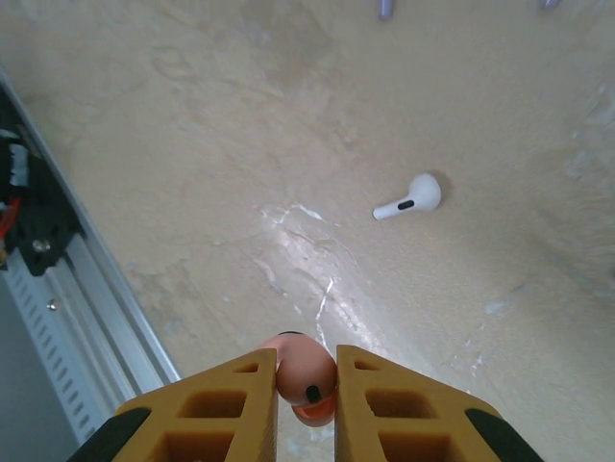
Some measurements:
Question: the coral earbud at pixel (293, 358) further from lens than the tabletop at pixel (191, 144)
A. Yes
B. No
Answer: B. No

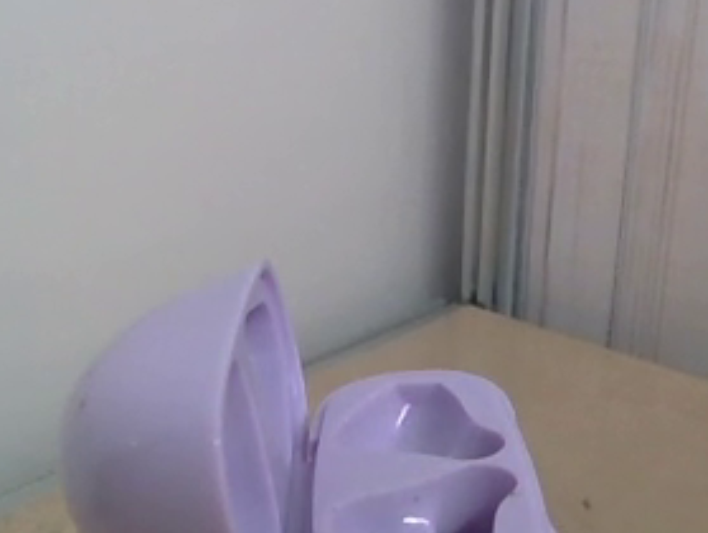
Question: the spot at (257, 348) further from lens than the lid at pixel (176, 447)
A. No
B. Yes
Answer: B. Yes

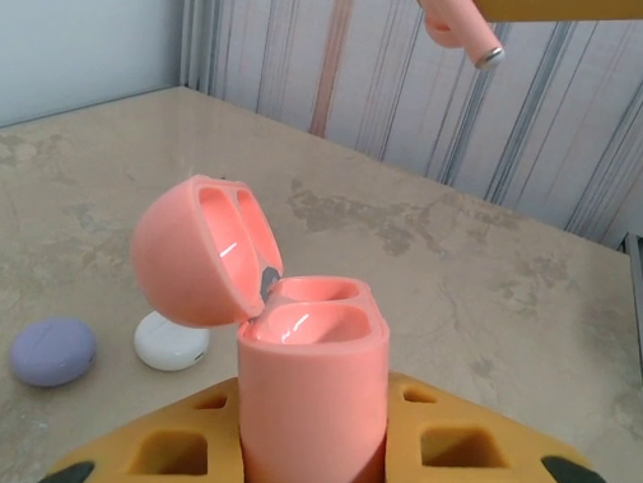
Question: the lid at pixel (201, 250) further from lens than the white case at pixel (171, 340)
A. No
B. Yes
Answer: A. No

